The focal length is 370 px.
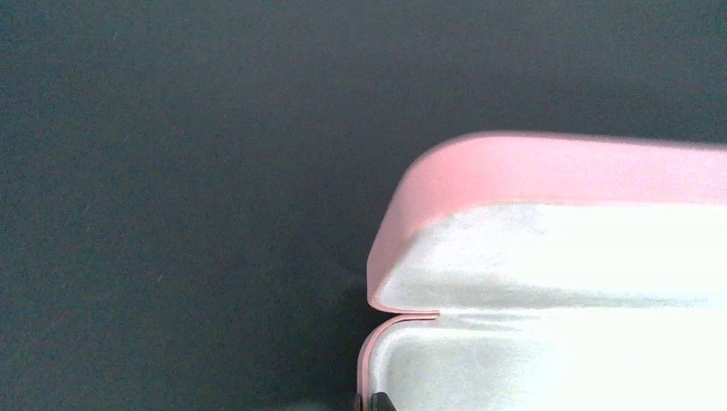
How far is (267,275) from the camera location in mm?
121

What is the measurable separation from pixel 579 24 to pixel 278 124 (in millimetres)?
144

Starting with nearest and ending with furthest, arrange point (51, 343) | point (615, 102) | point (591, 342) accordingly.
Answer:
point (51, 343), point (591, 342), point (615, 102)

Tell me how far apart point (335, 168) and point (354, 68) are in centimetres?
4.2

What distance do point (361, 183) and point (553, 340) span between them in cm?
8.6

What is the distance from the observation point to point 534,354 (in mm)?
126

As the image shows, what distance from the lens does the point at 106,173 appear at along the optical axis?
120 mm

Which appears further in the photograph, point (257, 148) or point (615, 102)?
point (615, 102)

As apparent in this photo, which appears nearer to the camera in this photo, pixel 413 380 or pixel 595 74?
pixel 413 380

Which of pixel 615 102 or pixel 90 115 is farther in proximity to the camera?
pixel 615 102

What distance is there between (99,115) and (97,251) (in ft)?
0.150

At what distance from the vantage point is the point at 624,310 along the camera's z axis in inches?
5.14

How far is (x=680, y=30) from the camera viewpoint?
0.585 feet

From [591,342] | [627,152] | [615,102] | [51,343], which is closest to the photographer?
[627,152]

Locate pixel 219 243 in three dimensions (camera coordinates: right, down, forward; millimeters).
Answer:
(-48, 11, 121)

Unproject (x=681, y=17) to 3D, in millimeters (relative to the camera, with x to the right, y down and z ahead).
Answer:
(154, -93, 180)

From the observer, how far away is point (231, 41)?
137mm

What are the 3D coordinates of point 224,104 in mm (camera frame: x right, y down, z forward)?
(-50, -37, 132)

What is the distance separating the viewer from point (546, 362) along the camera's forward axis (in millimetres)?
127

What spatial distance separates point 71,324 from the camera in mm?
109

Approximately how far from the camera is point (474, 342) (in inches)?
4.84

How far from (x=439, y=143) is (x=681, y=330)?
11.3cm

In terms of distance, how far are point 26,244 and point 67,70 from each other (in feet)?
0.194
